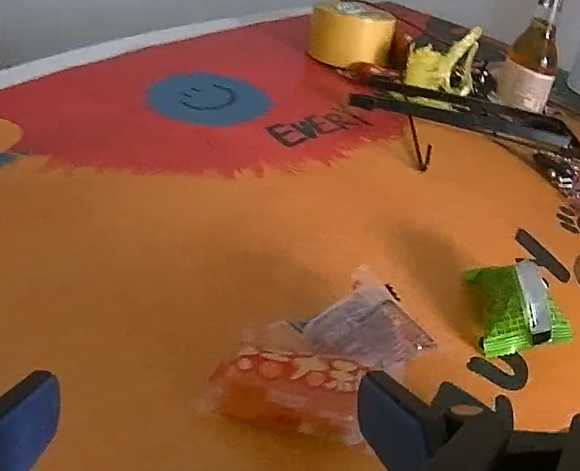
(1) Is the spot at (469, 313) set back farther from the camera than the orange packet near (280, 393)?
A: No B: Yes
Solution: B
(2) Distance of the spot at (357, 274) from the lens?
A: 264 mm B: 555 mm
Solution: A
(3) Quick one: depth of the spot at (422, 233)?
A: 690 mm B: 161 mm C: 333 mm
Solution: C
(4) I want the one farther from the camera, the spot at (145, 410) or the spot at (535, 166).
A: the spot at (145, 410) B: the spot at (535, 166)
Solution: B
